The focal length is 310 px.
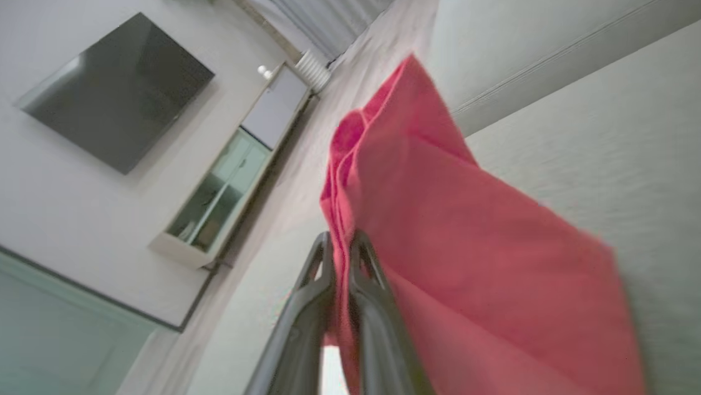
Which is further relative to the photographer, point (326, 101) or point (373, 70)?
point (326, 101)

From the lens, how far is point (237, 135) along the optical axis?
234.4 cm

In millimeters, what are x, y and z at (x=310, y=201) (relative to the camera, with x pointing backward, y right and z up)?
(-1677, -222, -24)

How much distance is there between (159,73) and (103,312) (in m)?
1.83

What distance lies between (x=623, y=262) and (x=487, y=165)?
14.4 cm

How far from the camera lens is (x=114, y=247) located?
186.7cm

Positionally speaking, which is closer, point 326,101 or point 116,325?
point 116,325

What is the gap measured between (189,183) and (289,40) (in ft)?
6.21

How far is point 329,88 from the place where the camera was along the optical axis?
3.12 m

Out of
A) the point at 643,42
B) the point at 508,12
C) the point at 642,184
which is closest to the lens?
the point at 642,184

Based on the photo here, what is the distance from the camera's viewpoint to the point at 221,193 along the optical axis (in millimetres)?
2150

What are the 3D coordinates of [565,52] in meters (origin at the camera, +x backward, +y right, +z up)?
(-0.379, 0.258, 0.175)

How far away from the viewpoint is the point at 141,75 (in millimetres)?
2256

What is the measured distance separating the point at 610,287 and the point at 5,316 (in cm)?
269.0

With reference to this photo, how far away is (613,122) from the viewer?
0.22 m

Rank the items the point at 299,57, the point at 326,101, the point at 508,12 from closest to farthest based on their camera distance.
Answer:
the point at 508,12 → the point at 326,101 → the point at 299,57

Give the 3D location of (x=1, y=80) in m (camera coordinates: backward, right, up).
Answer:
(-1.726, -2.137, 0.728)

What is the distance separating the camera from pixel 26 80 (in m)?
1.81

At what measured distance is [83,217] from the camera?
1.80 metres

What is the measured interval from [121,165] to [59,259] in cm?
67.3

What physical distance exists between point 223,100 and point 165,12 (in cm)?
86.3

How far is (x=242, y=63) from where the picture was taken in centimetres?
301.0

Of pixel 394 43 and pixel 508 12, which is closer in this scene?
pixel 508 12
